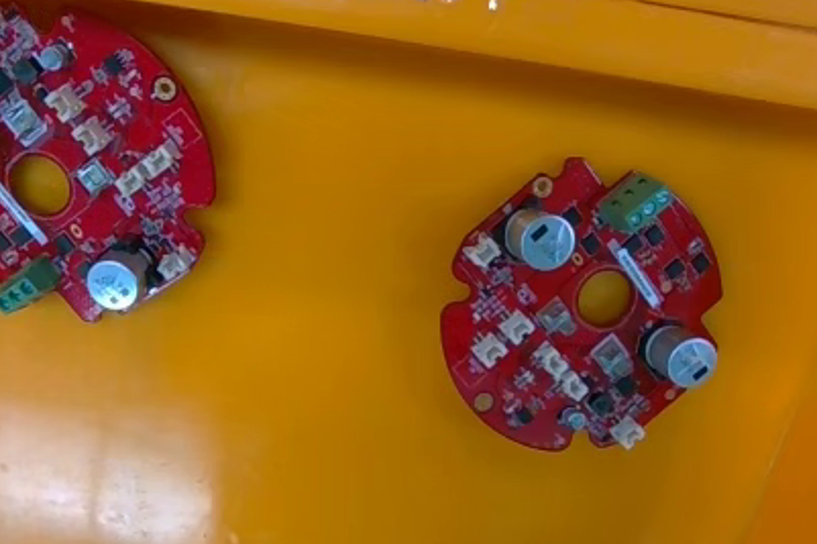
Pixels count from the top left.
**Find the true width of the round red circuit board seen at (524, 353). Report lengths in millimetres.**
Approx. 90 mm.

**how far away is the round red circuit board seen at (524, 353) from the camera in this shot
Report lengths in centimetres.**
Approx. 25.0 cm.

